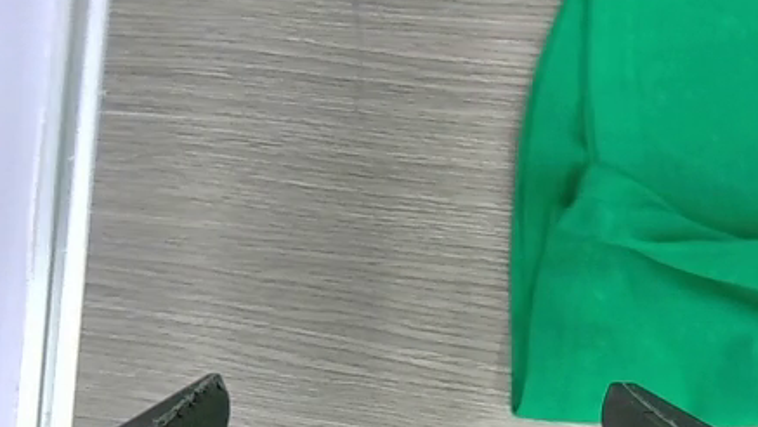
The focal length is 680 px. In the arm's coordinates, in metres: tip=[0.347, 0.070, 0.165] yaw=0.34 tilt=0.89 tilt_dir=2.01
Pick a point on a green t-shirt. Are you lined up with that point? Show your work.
Green t-shirt: pixel (753, 216)
Spot straight below the gripper: (467, 353)
Gap right in the picture ≈ 0.117 m
Gap up in the picture ≈ 0.056 m
Picture right, in the arm's axes = (cos(yaw), sin(yaw)) = (cos(0.34), sin(0.34)) = (0.943, 0.333)
Picture up, in the arm's axes = (-sin(yaw), cos(yaw)) = (-0.333, 0.943)
Move = gap right × picture right + gap up × picture up = 0.117 × (0.943, 0.333) + 0.056 × (-0.333, 0.943) = (0.092, 0.092) m
Target = tip + move = (0.347, 0.070) + (0.092, 0.092) = (0.439, 0.162) m
Length of the move = √(0.092² + 0.092²) = 0.130 m
Lined up (within 0.02 m)? 0.130 ≥ 0.02, so no
